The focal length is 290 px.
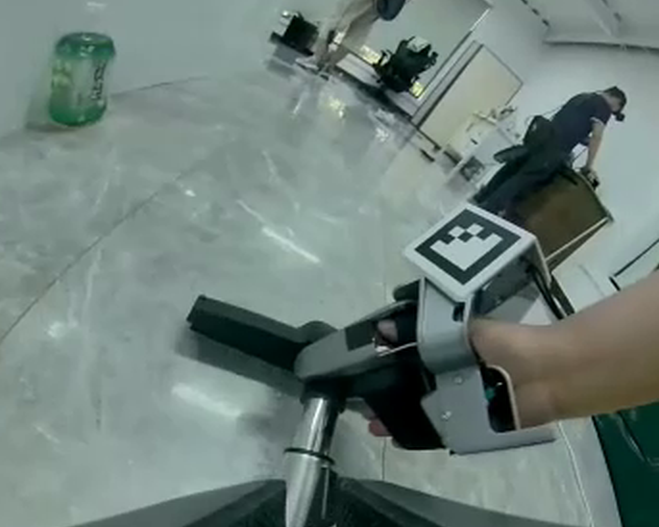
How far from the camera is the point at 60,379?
170 mm

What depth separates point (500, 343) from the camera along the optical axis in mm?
162

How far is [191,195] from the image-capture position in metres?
0.427

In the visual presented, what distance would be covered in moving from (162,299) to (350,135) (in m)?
1.203

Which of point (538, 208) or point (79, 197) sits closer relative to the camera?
point (79, 197)

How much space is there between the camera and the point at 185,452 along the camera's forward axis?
18.7 cm

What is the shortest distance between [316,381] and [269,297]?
0.575 ft

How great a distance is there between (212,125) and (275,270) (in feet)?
1.474

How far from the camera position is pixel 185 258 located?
33.5 cm

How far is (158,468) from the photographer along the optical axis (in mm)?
167

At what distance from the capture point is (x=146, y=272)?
0.959ft

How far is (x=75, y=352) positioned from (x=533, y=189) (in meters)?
2.777

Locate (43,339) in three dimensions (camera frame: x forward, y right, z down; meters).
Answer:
(0.182, -0.250, 0.051)

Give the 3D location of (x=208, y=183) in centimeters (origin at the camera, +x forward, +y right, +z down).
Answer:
(47.1, -19.7, -13.9)

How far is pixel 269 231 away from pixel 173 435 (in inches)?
13.13

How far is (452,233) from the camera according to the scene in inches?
8.08

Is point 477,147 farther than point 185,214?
Yes

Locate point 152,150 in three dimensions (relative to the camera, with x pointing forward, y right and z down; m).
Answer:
(0.459, -0.296, -0.208)

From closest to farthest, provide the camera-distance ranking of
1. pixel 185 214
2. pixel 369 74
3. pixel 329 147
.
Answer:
1. pixel 185 214
2. pixel 329 147
3. pixel 369 74

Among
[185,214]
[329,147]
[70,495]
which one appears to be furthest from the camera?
[329,147]

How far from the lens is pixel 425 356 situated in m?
0.161

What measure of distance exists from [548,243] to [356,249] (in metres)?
2.172
